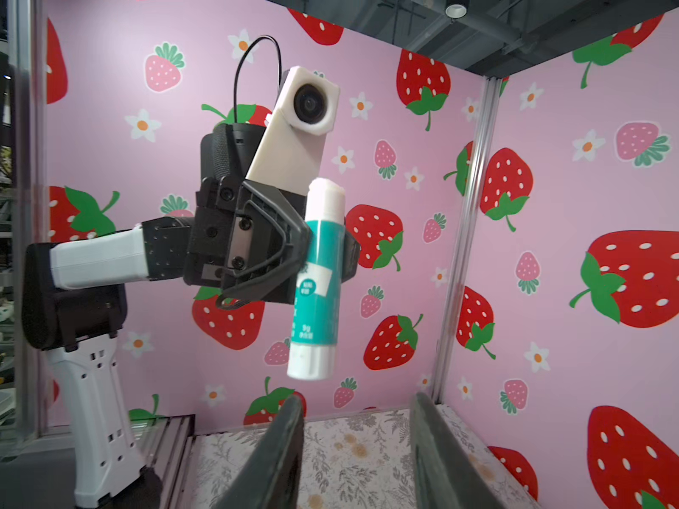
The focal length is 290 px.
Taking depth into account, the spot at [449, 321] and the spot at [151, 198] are 875 millimetres apart.
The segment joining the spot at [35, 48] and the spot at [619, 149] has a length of 1116 millimetres.
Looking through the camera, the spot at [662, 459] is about 444 millimetres away.
